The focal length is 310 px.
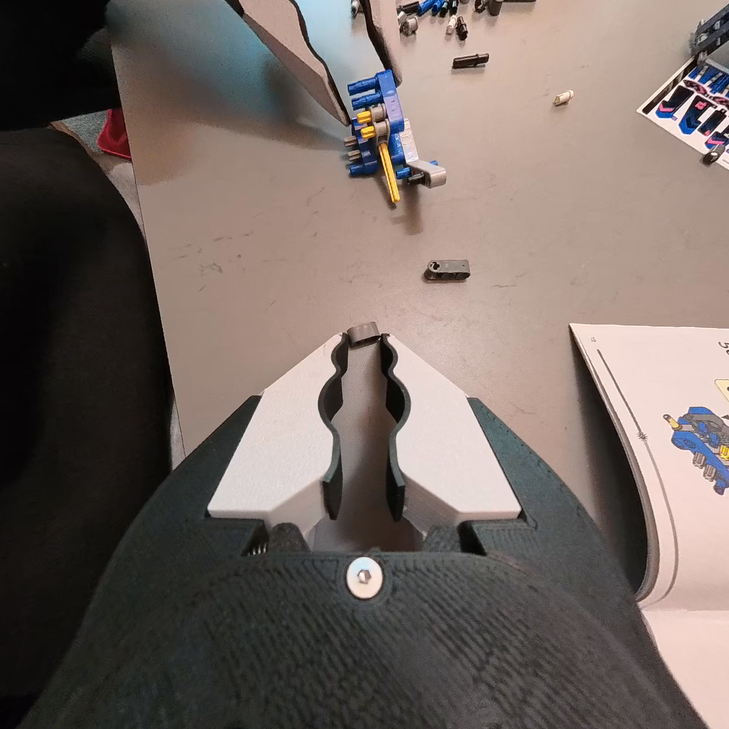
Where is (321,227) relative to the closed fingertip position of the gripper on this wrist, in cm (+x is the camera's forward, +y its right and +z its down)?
(2.2, -2.5, -6.4)

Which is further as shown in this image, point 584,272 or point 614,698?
point 584,272

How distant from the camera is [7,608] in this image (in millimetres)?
119

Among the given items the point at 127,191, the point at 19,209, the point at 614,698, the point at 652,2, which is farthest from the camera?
the point at 652,2

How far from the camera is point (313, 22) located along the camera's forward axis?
220mm

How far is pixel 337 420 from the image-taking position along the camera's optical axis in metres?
0.145

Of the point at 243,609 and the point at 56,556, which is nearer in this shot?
the point at 243,609

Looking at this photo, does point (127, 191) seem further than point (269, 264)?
Yes

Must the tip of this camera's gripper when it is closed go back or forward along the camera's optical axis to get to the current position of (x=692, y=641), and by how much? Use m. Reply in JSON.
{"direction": "back", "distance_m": 0.032}

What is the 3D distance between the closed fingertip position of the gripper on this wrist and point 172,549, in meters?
0.113

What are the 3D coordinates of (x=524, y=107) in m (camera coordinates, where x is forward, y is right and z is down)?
(0.204, 0.106, -0.171)

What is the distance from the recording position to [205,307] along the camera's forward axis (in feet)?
0.521

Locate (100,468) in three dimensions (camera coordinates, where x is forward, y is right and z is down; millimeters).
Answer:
(141, -122, 48)

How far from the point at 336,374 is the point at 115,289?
0.144m

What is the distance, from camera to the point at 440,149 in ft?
0.631

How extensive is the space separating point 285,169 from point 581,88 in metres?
0.211

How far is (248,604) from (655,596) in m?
0.154

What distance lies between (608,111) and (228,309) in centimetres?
27.6

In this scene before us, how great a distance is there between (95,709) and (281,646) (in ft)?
0.073

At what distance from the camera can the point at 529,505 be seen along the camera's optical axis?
6.4cm

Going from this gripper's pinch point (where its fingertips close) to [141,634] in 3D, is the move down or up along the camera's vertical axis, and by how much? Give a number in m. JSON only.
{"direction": "down", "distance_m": 0.053}

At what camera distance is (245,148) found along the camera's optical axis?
7.40 inches

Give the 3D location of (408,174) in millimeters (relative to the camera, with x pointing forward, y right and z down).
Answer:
(175, 25, -109)

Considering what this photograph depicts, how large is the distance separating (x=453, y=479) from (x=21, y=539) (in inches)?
6.93

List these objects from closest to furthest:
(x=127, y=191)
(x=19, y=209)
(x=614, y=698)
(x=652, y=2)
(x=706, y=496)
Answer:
(x=614, y=698) → (x=706, y=496) → (x=19, y=209) → (x=127, y=191) → (x=652, y=2)

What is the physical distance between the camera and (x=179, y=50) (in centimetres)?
20.9

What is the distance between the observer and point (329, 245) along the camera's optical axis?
171 mm
